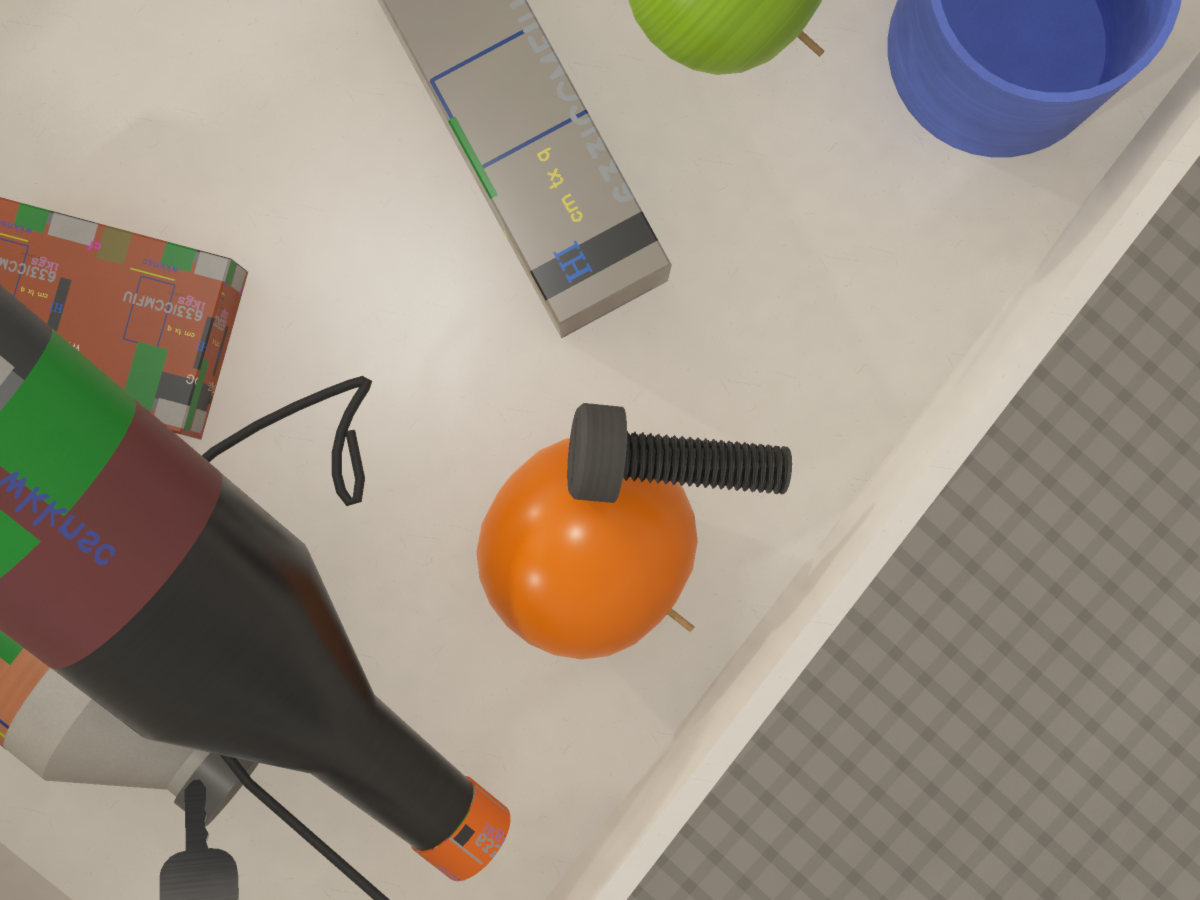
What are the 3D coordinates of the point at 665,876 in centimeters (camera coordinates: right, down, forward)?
(2.3, 15.2, 62.5)

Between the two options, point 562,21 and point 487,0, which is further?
point 562,21

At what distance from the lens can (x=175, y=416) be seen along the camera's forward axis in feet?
1.968

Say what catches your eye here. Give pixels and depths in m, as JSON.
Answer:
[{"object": "bolt", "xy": [663, 459], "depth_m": 0.545}]

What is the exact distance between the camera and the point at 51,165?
2.087 ft

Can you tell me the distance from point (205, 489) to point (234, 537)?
1.6cm

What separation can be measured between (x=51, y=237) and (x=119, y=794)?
198 mm

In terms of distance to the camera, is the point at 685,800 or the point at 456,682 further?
the point at 456,682

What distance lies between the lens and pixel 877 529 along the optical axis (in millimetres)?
518

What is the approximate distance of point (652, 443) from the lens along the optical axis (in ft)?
1.791

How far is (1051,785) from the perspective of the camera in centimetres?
62.7

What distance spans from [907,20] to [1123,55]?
77 millimetres

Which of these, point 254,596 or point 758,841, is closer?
point 254,596

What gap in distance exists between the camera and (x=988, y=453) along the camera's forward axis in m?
0.633

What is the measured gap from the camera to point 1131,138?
637 mm

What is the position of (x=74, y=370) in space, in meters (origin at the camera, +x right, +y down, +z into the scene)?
(-0.148, -0.022, 0.493)

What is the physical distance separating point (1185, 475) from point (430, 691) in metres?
0.283

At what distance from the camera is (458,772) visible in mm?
576
